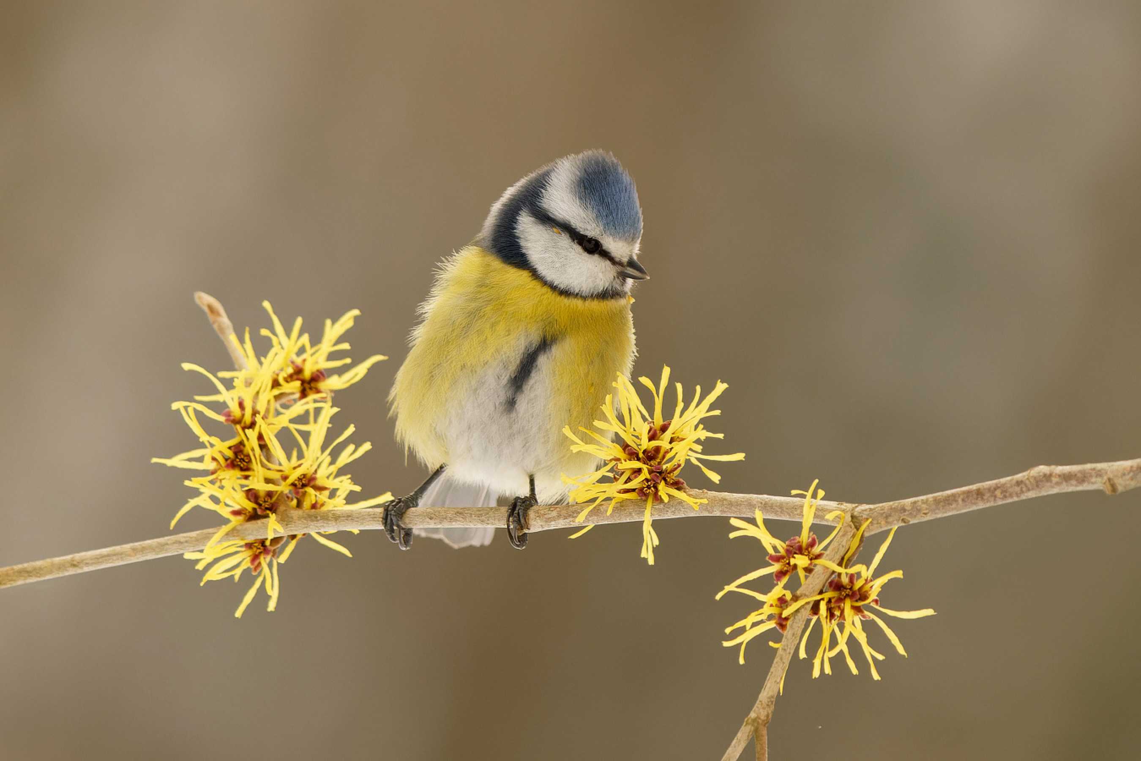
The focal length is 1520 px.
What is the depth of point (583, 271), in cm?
32.4
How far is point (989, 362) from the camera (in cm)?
42.6
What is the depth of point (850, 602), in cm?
24.4
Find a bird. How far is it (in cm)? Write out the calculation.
Pixel: (522, 346)
Opposite edges: (439, 537), (604, 151)
Apparent size = sqrt((604 - 439)^2 + (537 - 151)^2) = 420 px
Real size: about 9.0 cm
Distance = focal length * real size / apparent size = 1520 * 9.0 / 420 = 32.6 cm
